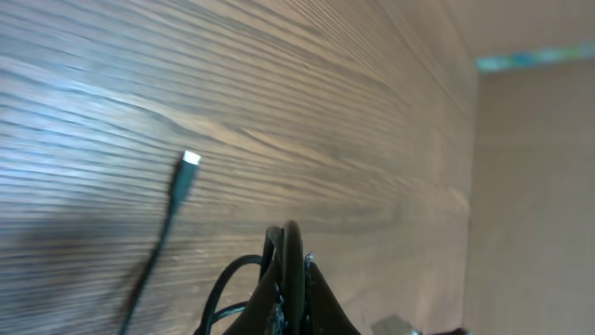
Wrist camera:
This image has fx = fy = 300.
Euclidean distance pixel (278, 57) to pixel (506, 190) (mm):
828
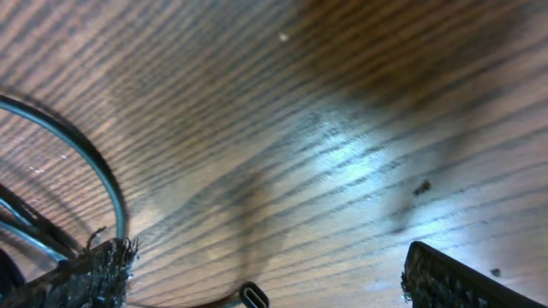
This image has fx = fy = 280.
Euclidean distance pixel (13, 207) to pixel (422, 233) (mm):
182
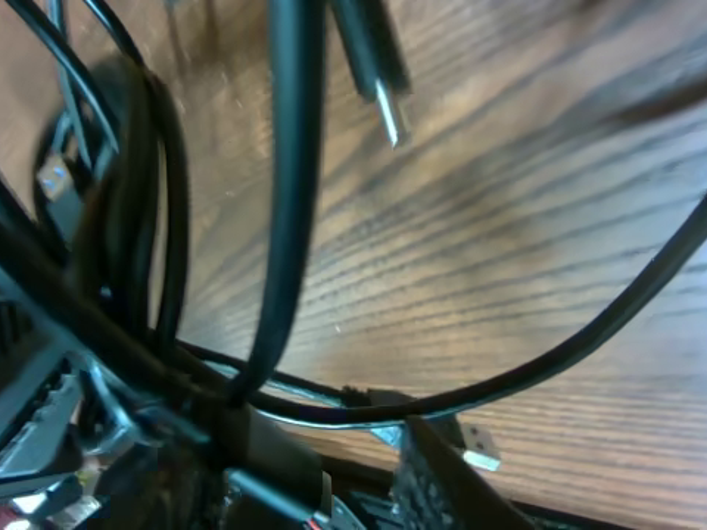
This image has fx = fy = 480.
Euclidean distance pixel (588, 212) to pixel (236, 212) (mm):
146
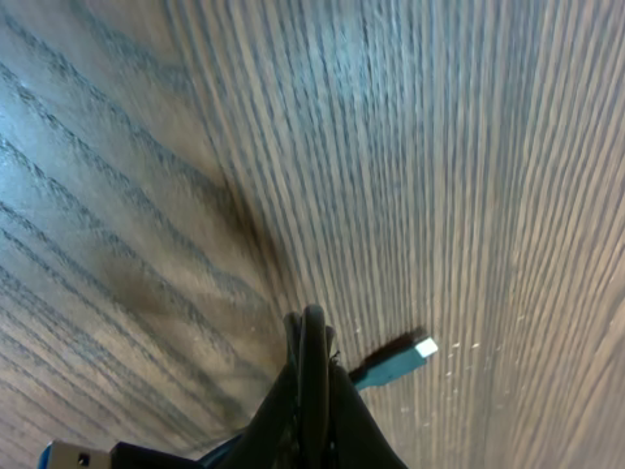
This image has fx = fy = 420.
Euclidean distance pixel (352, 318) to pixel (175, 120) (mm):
94
